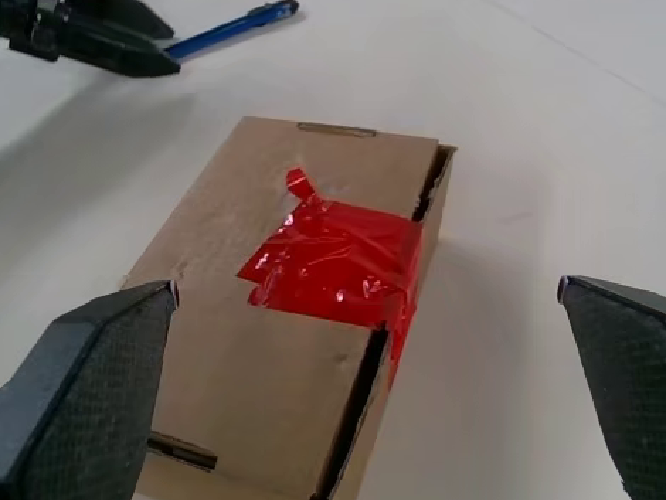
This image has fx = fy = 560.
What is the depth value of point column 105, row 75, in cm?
roughly 41.0cm
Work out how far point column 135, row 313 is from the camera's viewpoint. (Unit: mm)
roughly 85mm
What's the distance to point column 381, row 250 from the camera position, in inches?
roughly 7.1in
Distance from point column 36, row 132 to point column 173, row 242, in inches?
roughly 9.4in
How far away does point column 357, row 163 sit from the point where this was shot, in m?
roughly 0.214m
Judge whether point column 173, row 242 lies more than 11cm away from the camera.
yes
